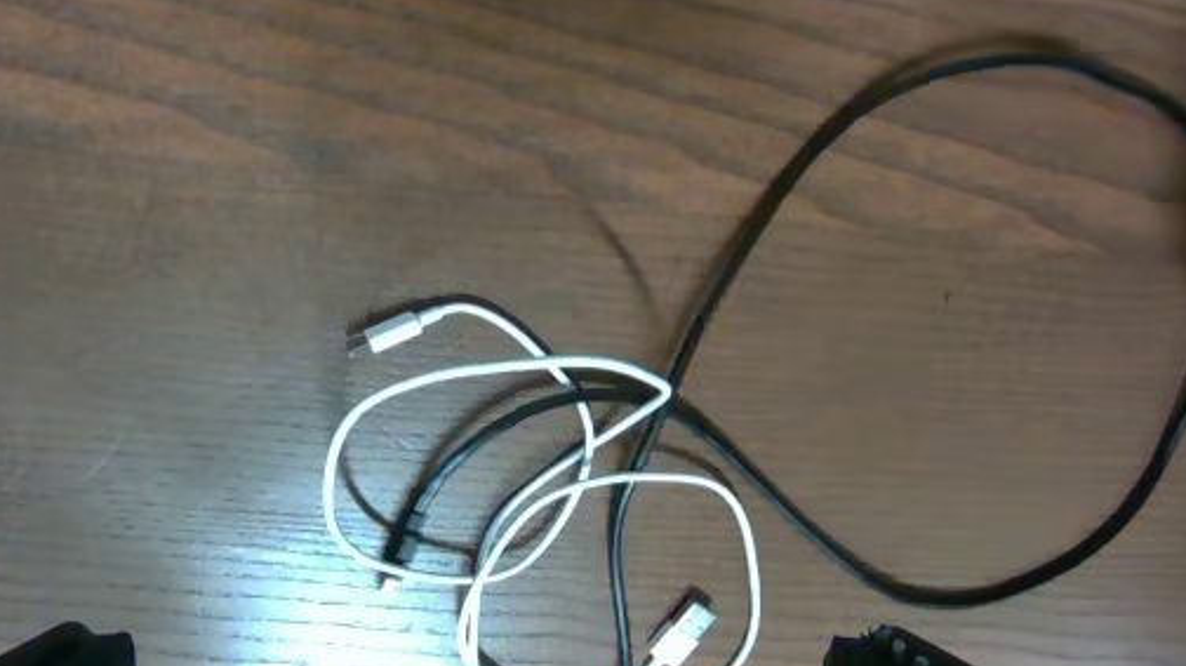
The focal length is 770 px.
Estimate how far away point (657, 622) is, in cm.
28.5
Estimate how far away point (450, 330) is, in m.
0.247
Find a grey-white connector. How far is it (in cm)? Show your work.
Location: (678, 636)
Edge pixels: (658, 660), (707, 603)
Size in pixels = √((707 - 658)² + (660 - 603)²) = 75 px
Physical size ≈ 2.8 cm
Distance = focal length · physical size / size in pixels = 770 · 2.8 / 75 = 28.7 cm
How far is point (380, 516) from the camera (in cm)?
25.9
